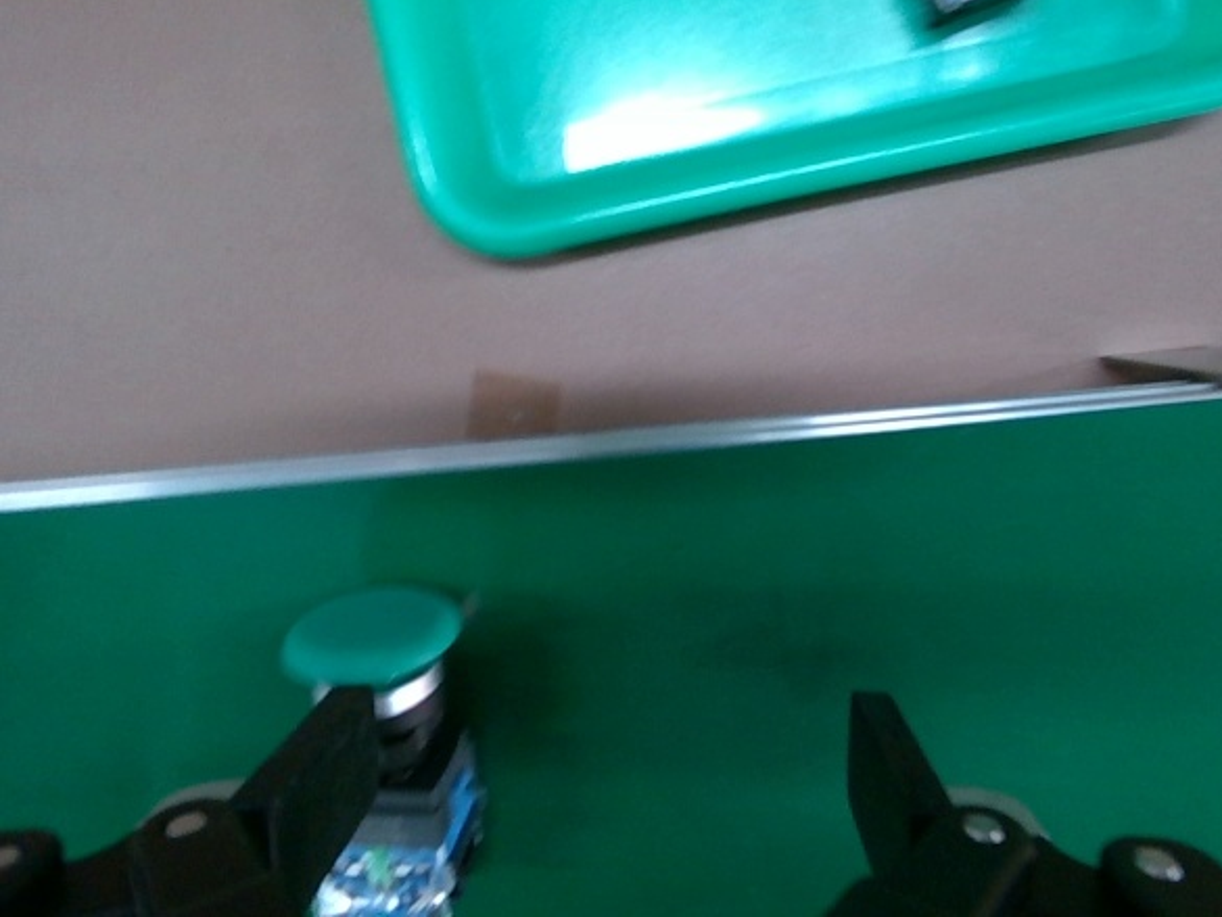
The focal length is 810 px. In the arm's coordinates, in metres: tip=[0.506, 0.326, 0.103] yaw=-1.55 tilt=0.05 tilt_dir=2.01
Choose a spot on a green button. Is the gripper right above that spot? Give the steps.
Green button: at (372, 636)
Spot straight below the gripper: (636, 636)
Gap right in the image ≈ -0.059 m
Gap up in the image ≈ 0.007 m
Image right, in the arm's axes = (cos(yaw), sin(yaw)) = (cos(-1.55), sin(-1.55)) = (0.021, -1.000)
Image up, in the arm's axes = (-sin(yaw), cos(yaw)) = (1.000, 0.021)
Move = gap right * image right + gap up * image up = -0.059 * (0.021, -1.000) + 0.007 * (1.000, 0.021) = (0.006, 0.059) m
Target = tip + move = (0.506, 0.326) + (0.006, 0.059) = (0.512, 0.385) m
Length of the move = sqrt(0.006^2 + 0.059^2) = 0.059 m
Lined up (within 0.02 m)? 0.059 >= 0.02, so no
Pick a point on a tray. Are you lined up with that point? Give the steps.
Tray: at (600, 76)
Spot straight below the gripper: (636, 636)
Gap right in the image ≈ -0.014 m
Gap up in the image ≈ 0.152 m
Image right, in the arm's axes = (cos(yaw), sin(yaw)) = (cos(-1.55), sin(-1.55)) = (0.021, -1.000)
Image up, in the arm's axes = (-sin(yaw), cos(yaw)) = (1.000, 0.021)
Move = gap right * image right + gap up * image up = -0.014 * (0.021, -1.000) + 0.152 * (1.000, 0.021) = (0.152, 0.017) m
Target = tip + move = (0.506, 0.326) + (0.152, 0.017) = (0.658, 0.343) m
Length of the move = sqrt(0.152^2 + 0.017^2) = 0.153 m
Lined up (within 0.02 m)? 0.153 >= 0.02, so no
